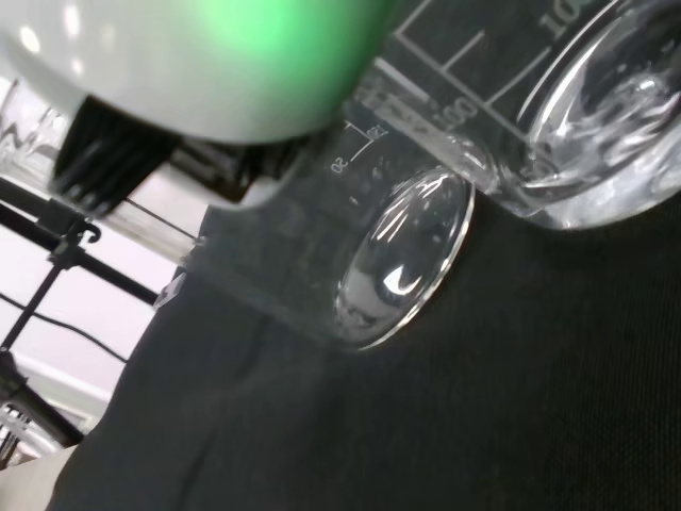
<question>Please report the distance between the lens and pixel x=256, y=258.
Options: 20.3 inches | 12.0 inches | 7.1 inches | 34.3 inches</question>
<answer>7.1 inches</answer>
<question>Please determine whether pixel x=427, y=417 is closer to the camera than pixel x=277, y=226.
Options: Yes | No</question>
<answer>Yes</answer>
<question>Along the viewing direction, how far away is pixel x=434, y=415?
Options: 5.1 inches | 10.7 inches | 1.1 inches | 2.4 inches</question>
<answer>5.1 inches</answer>
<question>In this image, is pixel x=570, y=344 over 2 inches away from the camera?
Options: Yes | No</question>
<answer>Yes</answer>
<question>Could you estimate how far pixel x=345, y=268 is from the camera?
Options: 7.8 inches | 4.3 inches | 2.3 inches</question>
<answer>7.8 inches</answer>
